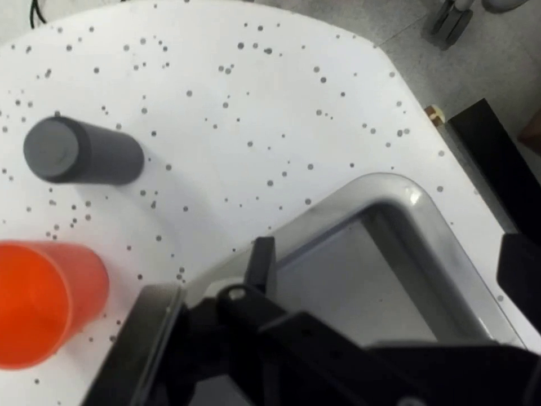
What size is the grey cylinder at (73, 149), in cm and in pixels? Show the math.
Real size ~ 5.3 cm
Edges: (23, 148), (142, 152)
Size in pixels = sqrt((142 - 23)**2 + (152 - 148)**2) = 119 px
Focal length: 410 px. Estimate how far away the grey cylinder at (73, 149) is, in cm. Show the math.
Distance from the camera = focal length * real size / size in pixels = 410 * 5.3 / 119 = 18.3 cm
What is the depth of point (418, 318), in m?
0.292
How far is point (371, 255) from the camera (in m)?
0.291
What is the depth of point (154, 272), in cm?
22.4
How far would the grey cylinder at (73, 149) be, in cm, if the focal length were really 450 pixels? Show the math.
Distance from the camera = focal length * real size / size in pixels = 450 * 5.3 / 119 = 20.0 cm
